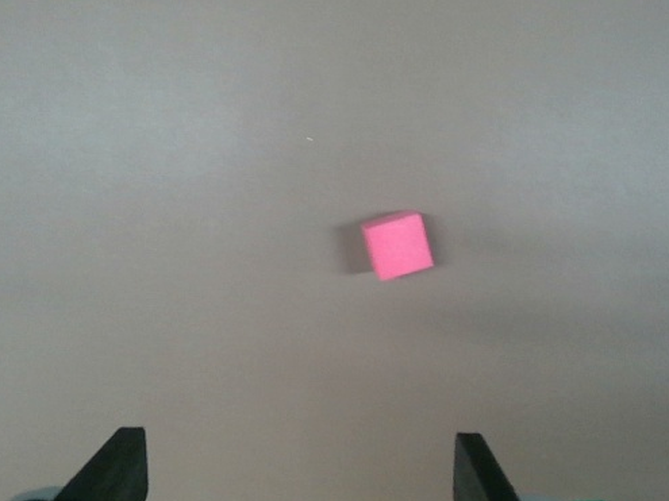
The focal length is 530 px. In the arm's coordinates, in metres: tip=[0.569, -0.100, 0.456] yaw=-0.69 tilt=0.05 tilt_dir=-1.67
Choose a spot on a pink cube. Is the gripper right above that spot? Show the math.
Pink cube: pixel (398, 243)
Where the gripper would land: (315, 267)
Error right in the image ≈ 0.090 m
Error up in the image ≈ 0.031 m
Image right, in the arm's axes = (cos(yaw), sin(yaw)) = (cos(-0.69), sin(-0.69)) = (0.771, -0.637)
Image up, in the arm's axes = (-sin(yaw), cos(yaw)) = (0.637, 0.771)
Move = error right × image right + error up × image up = 0.090 × (0.771, -0.637) + 0.031 × (0.637, 0.771) = (0.089, -0.033) m
Goal = tip + move = (0.569, -0.100) + (0.089, -0.033) = (0.658, -0.133) m
Length of the move = √(0.089² + (-0.033)²) = 0.095 m
Lined up (within 0.02 m)? 0.095 ≥ 0.02, so no
